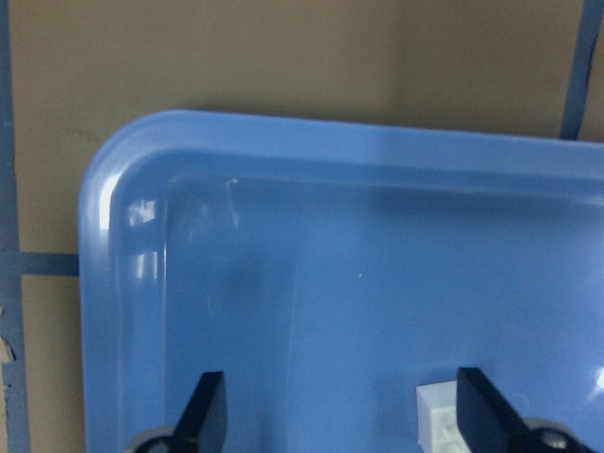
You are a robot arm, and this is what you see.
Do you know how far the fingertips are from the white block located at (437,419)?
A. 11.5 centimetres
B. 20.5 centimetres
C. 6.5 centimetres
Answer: C
